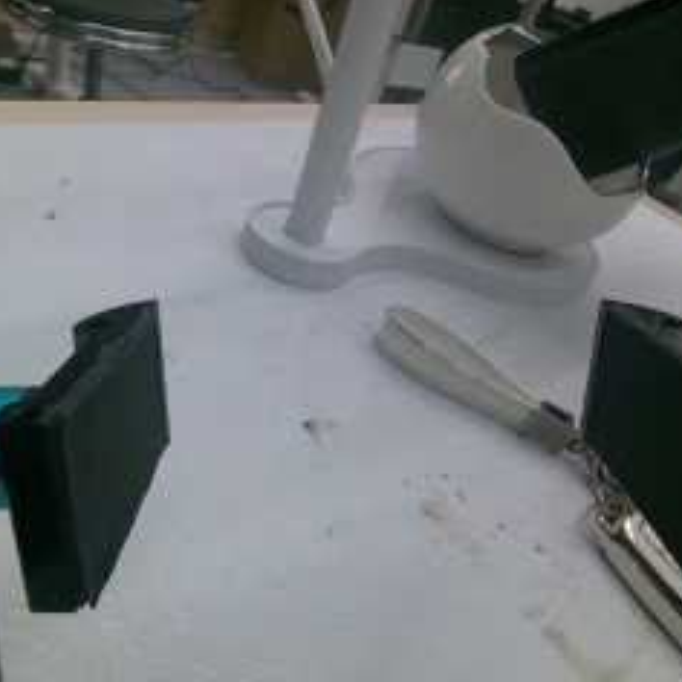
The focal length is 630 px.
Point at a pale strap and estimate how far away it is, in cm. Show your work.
Pixel: (446, 359)
Endpoints: (382, 322), (565, 444)
Apparent size = √((565 − 382)² + (444 − 322)²) = 220 px
Actual size ≈ 8.7 cm
Distance = focal length × actual size ÷ apparent size = 630 × 8.7 ÷ 220 = 24.9 cm
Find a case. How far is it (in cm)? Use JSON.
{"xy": [498, 177], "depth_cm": 31.9}
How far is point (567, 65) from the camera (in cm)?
30.8
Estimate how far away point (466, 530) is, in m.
0.209
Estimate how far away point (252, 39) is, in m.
2.552
